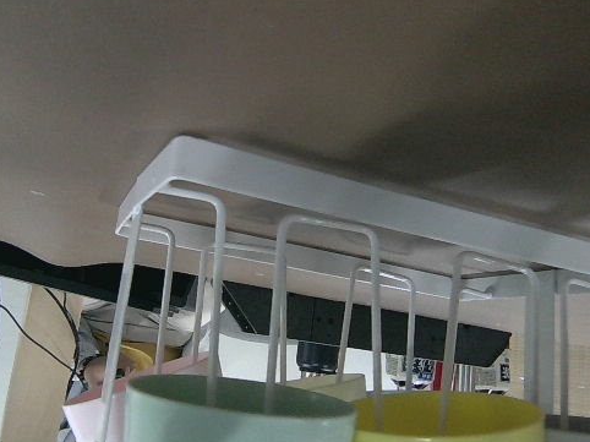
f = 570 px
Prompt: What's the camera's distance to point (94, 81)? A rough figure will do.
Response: 6in

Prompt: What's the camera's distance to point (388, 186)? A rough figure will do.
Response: 8in

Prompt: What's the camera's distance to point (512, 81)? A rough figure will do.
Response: 5in

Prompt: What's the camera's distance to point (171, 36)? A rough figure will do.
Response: 5in

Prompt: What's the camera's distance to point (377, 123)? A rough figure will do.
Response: 6in

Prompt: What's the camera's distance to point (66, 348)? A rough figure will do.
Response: 41in

